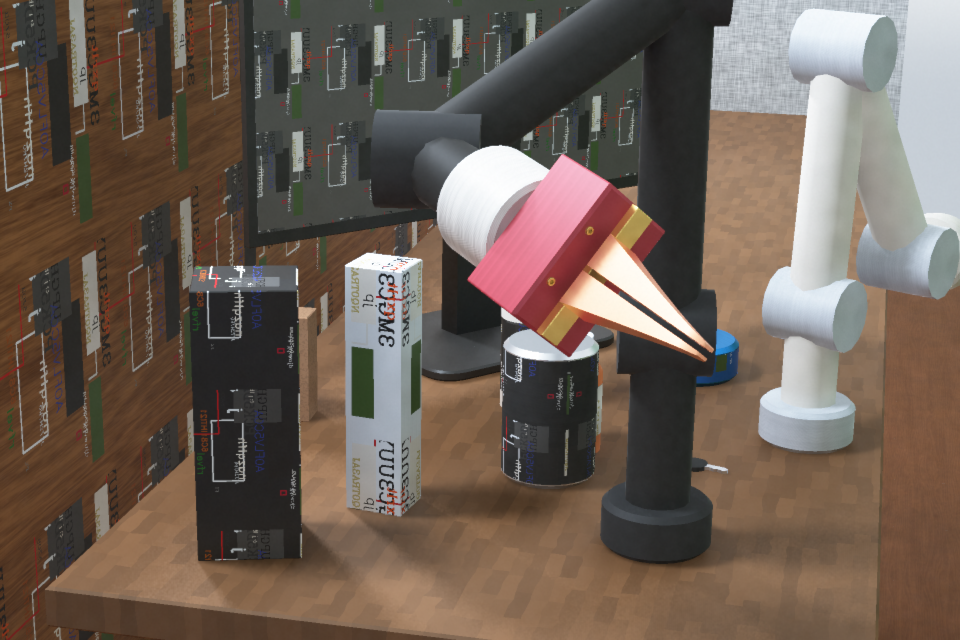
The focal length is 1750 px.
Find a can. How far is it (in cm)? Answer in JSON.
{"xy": [548, 412], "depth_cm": 133.3}
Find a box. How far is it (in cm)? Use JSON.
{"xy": [246, 411], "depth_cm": 119.1}
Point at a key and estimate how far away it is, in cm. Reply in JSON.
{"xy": [704, 465], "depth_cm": 139.8}
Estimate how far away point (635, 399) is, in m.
1.218
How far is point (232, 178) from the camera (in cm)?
192.0
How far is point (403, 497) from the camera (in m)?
1.299
